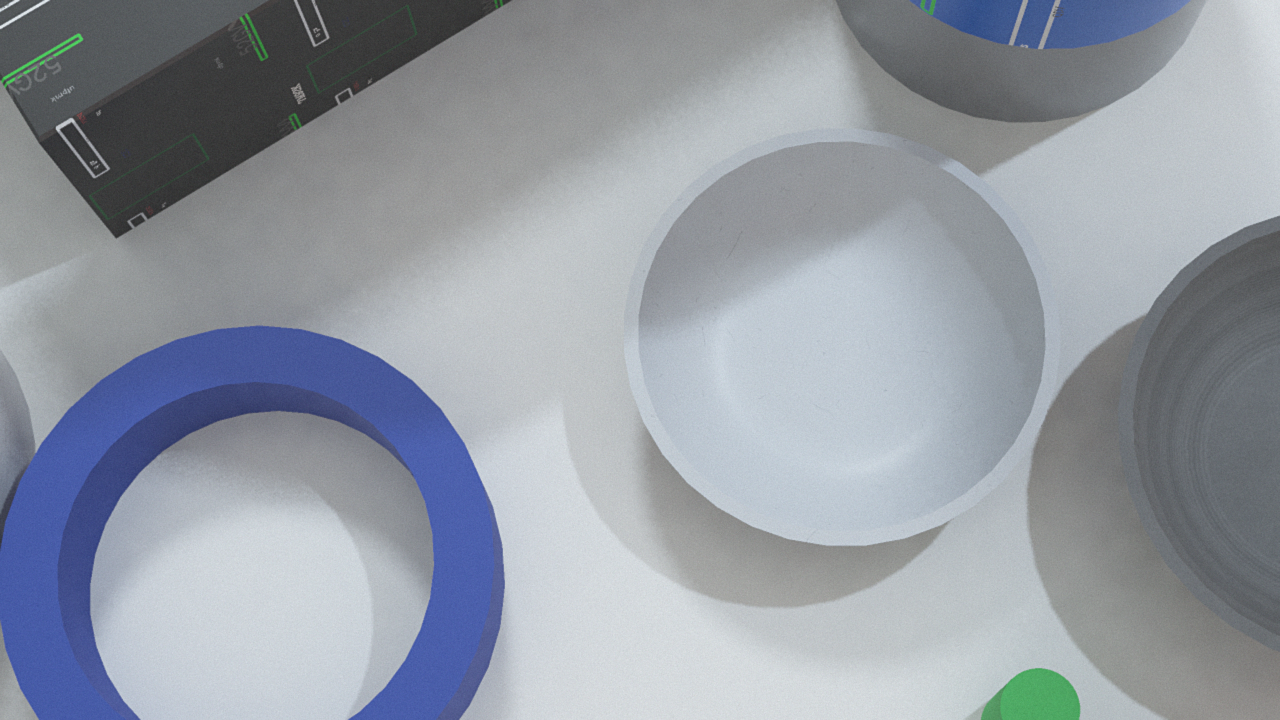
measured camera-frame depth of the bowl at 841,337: 463 mm
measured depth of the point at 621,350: 468 mm
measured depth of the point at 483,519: 434 mm
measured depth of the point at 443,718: 430 mm
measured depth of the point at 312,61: 459 mm
